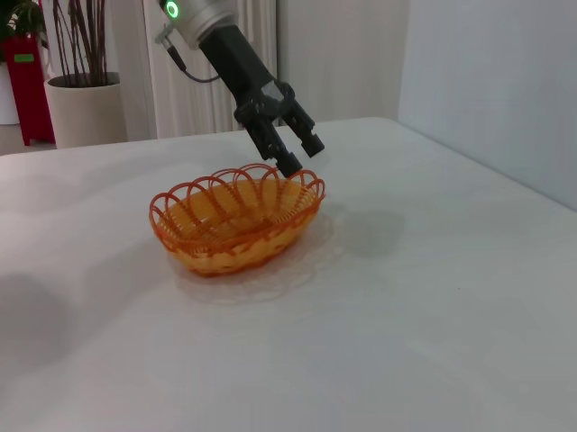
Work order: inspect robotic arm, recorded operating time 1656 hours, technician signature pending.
**I'd like to know the distance between the basket at pixel (236, 221) and the spot at (424, 122). Give it in cm.**
It comes to 39.0 centimeters.

**Along the viewing direction, how far away is the potted plant at pixel (87, 104), in cm?**
Around 178.6 centimeters.

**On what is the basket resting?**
The basket is resting on a white tabletop.

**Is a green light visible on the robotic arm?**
Yes, it is.

**what depth is the spot at (396, 231) at
Give it in cm.**
About 51.7 centimeters.

**Need the closer of the spot at (63, 113) and the basket at pixel (236, 221) to the camera.**
Closer: the basket at pixel (236, 221)

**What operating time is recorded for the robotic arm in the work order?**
1656 hours

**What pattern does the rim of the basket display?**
The rim displays a series of looped, overlapping arches.

